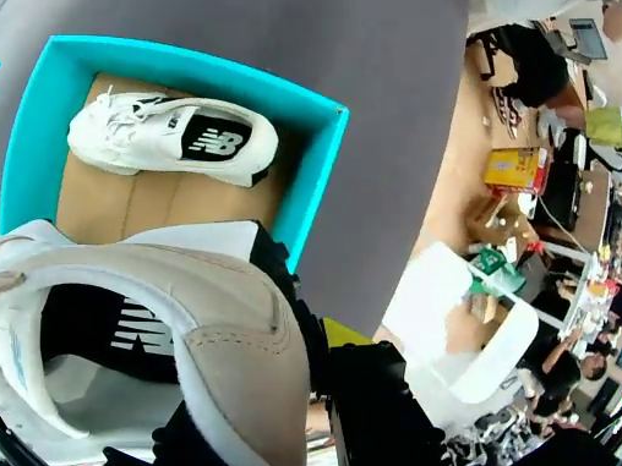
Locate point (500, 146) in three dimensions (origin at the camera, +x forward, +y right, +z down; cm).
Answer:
(137.2, 132.5, -57.9)

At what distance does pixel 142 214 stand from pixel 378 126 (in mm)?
373

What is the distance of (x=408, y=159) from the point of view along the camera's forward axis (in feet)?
1.28

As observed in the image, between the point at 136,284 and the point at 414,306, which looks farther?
the point at 414,306

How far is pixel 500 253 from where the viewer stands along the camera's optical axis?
3.956ft

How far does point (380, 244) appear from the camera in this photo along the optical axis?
16.13 inches

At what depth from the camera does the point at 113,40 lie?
0.459ft

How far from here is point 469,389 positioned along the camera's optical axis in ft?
2.21

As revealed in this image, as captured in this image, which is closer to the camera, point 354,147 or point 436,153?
point 354,147

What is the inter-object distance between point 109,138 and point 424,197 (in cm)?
46.4

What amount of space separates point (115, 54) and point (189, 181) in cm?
19.8

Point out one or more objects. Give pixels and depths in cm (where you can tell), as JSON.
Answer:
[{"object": "white shoe", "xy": [174, 140], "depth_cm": 20.5}, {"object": "grey shoe", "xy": [157, 349]}]

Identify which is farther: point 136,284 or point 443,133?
point 443,133

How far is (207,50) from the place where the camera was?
28.3 centimetres

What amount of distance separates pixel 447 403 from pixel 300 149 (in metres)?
2.57

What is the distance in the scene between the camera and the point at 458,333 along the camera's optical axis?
1.63 metres

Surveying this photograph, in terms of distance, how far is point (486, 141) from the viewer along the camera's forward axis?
52.29 inches

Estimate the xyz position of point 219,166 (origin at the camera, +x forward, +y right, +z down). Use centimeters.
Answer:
(23.5, -8.8, -6.4)
